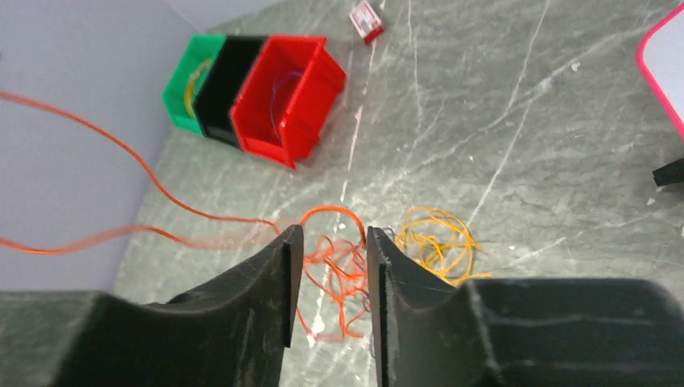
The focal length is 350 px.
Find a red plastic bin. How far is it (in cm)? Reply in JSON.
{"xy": [298, 104], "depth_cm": 46.7}
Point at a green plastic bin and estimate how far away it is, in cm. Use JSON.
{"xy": [202, 48], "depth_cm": 68.3}
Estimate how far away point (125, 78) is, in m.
0.724
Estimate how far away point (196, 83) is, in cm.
68.8
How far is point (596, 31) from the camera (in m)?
0.367
